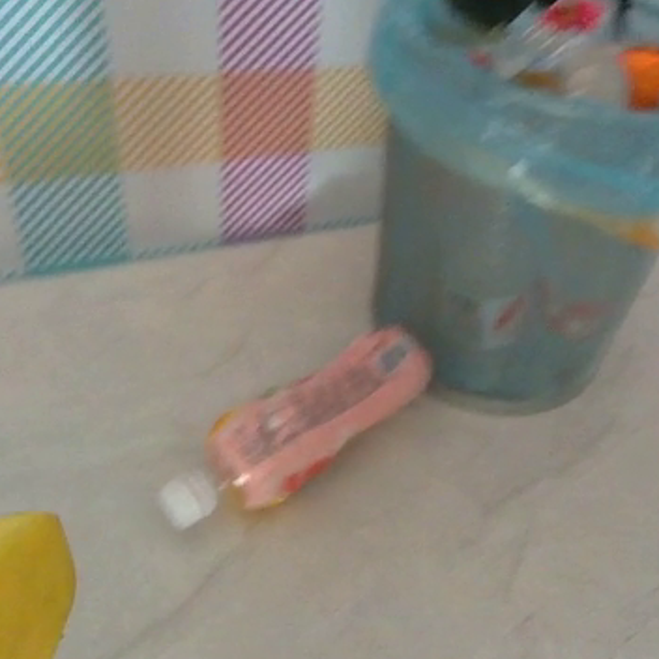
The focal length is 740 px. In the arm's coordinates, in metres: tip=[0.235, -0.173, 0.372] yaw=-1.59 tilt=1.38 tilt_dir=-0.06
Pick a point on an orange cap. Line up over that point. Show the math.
Orange cap: at (650, 72)
Where the gripper would land: below the image
Error right in the image ≈ 0.157 m
Error up in the image ≈ 0.400 m
Image right, in the arm's axes = (cos(yaw), sin(yaw)) = (cos(-1.59), sin(-1.59)) = (-0.019, -1.000)
Image up, in the arm's axes = (-sin(yaw), cos(yaw)) = (1.000, -0.019)
Move = error right * image right + error up * image up = 0.157 * (-0.019, -1.000) + 0.400 * (1.000, -0.019) = (0.397, -0.165) m
New position = tip + move = (0.235, -0.173) + (0.397, -0.165) = (0.632, -0.338) m
Distance to move = sqrt(0.397^2 + (-0.165)^2) = 0.430 m
Lined up already (within 0.02 m)? 0.430 >= 0.02, so no
